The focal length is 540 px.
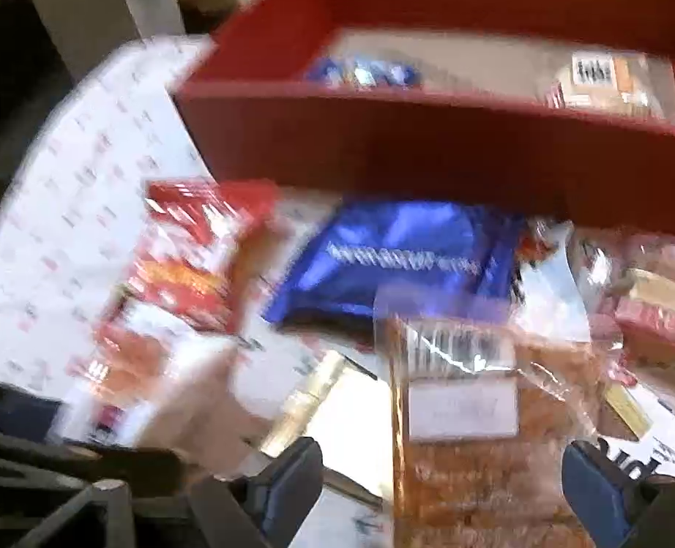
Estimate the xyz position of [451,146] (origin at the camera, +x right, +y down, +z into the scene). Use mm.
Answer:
(48, -56, 230)

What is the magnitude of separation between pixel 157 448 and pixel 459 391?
0.104m

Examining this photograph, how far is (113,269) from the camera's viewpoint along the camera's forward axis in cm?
29.6

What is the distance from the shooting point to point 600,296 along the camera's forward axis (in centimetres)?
20.3

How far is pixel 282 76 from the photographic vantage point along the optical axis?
351 millimetres

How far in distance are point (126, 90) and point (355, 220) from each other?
0.896ft

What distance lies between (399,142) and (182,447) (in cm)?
15.7

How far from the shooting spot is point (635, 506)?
0.261 ft

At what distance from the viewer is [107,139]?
15.01 inches

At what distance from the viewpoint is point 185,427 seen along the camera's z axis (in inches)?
7.25

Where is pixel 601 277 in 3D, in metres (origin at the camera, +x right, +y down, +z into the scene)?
(0.110, 0.000, 0.210)

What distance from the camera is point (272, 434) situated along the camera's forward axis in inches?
8.31

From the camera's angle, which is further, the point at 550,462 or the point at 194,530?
the point at 550,462

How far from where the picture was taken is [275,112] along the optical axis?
0.826 feet

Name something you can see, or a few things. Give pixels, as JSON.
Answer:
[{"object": "clear orange snack packet", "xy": [489, 473]}]

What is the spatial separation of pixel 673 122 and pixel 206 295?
27.3 cm

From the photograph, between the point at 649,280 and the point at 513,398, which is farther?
the point at 649,280

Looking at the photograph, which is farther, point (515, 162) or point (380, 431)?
point (515, 162)
